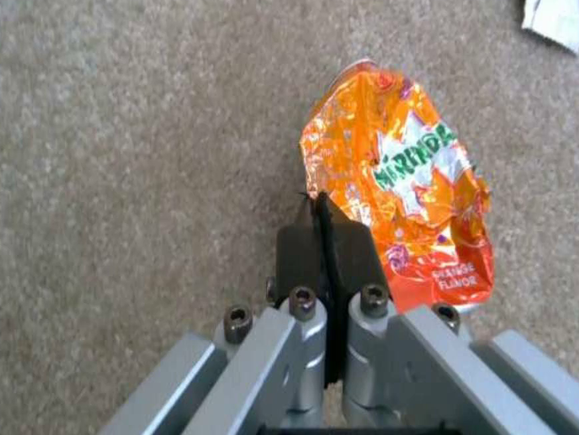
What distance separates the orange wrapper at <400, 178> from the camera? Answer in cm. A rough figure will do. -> 15 centimeters
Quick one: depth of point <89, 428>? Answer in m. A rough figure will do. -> 0.13 meters
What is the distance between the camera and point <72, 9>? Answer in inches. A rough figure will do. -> 7 inches
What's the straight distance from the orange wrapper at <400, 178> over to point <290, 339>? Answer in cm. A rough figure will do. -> 10 centimeters
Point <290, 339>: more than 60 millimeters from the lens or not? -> Yes
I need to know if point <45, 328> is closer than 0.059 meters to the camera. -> No
